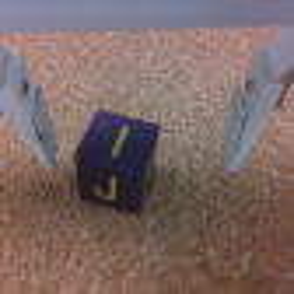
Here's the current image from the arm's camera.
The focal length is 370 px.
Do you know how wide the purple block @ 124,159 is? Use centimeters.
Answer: 3.1
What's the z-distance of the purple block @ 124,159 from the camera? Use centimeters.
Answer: 16.2
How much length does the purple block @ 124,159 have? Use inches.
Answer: 1.7
